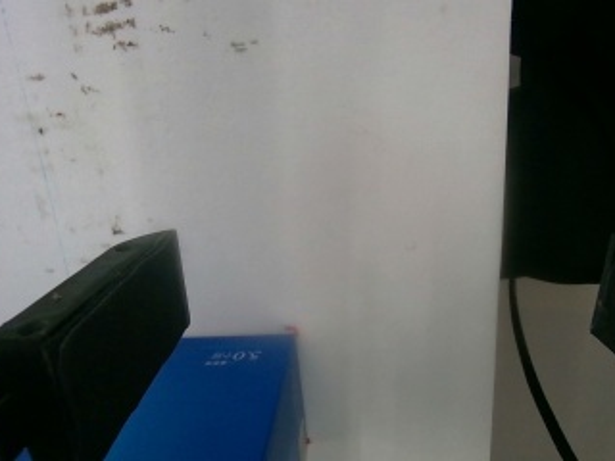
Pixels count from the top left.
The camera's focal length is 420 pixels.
The camera is separated from the white mat at (325,193) by 273 mm.
The camera is separated from the blue box at (220,404) by 233 mm.
The camera is separated from pixel (162,91) by 266 mm.
The camera is separated from pixel (425,27) by 242 mm.
The camera is separated from pixel (481,72) by 244 mm.
